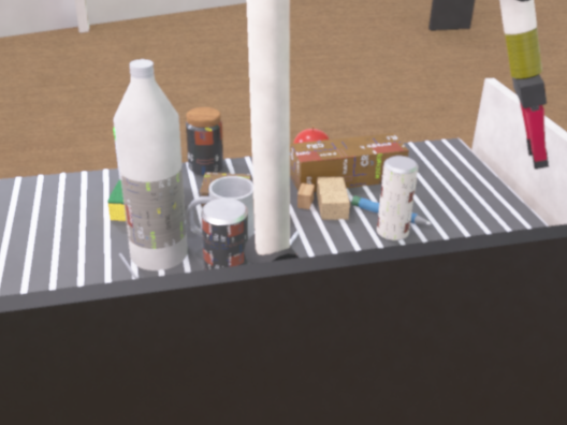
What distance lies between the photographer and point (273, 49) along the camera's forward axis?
0.647 meters

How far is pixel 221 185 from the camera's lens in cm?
104.8

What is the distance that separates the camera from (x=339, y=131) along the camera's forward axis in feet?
9.623

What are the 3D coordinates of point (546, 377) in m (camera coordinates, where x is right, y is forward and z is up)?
(0.289, 0.725, -0.181)

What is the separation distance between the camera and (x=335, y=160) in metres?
1.190

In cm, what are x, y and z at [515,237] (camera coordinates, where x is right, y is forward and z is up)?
(21.7, 61.3, -2.4)

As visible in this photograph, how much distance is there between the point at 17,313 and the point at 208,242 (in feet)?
1.405

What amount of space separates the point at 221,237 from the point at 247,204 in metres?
0.105

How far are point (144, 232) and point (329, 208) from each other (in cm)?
32.1

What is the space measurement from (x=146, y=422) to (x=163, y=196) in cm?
39.9

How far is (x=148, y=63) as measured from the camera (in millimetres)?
881

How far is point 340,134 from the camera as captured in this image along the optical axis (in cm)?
290.6

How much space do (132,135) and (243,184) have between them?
217 millimetres

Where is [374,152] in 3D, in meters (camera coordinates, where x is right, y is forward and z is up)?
(0.166, 1.209, 0.109)

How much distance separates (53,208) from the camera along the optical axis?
1152mm

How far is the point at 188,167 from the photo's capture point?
1.270m

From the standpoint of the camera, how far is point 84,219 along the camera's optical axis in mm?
1126
